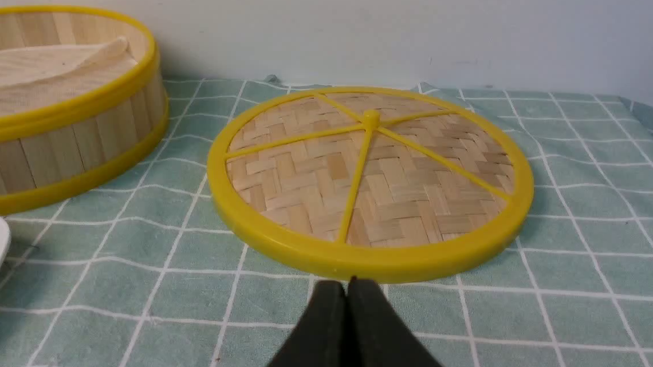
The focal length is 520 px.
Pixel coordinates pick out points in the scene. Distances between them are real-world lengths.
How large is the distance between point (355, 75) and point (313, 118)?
13.7cm

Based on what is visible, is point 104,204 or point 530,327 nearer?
point 530,327

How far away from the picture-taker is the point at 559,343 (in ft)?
0.298

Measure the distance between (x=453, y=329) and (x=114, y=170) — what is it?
274 millimetres

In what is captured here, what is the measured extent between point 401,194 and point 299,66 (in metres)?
0.248

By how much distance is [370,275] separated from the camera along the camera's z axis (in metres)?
0.309

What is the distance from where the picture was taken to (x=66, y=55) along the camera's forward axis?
50.2 cm

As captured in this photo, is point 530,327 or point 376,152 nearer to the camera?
point 530,327

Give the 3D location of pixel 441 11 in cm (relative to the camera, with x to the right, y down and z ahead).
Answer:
(11.3, -16.9, 50.9)

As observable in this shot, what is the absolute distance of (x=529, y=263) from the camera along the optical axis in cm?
33.3

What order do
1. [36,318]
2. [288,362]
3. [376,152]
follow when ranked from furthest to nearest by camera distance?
1. [376,152]
2. [36,318]
3. [288,362]

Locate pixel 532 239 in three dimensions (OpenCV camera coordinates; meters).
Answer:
(0.138, 0.037, 0.351)

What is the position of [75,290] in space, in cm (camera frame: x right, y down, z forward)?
(-14.7, 6.3, 30.4)

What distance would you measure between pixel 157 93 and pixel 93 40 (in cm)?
13.6

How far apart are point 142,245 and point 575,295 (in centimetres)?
26.9

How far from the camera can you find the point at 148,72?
41.7 centimetres

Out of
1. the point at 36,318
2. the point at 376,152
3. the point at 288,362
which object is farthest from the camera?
the point at 376,152

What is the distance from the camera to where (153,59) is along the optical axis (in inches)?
16.88

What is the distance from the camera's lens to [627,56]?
1.734ft

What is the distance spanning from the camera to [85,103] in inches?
14.31

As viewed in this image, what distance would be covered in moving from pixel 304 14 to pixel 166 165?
0.694ft

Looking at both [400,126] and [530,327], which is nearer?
[530,327]

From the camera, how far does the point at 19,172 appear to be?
352 millimetres
